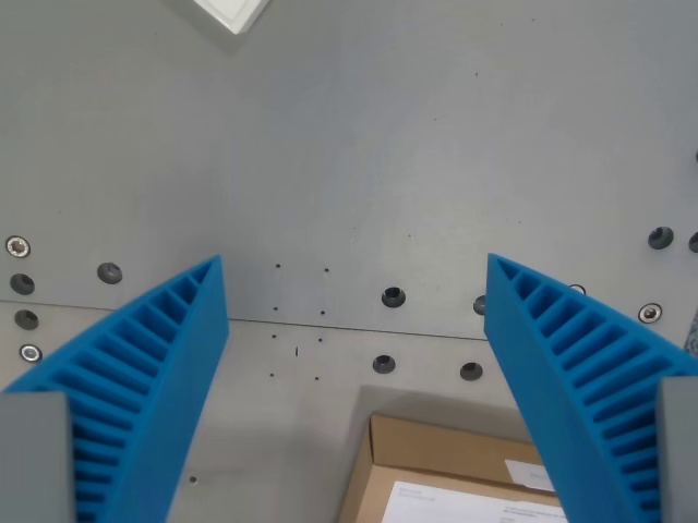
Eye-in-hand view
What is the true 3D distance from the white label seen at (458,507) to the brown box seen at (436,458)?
Approximately 4.0 centimeters
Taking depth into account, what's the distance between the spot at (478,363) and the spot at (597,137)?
Approximately 19.3 centimeters
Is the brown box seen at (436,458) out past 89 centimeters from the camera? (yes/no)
No
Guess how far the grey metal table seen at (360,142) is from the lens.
Approximately 44.8 centimeters
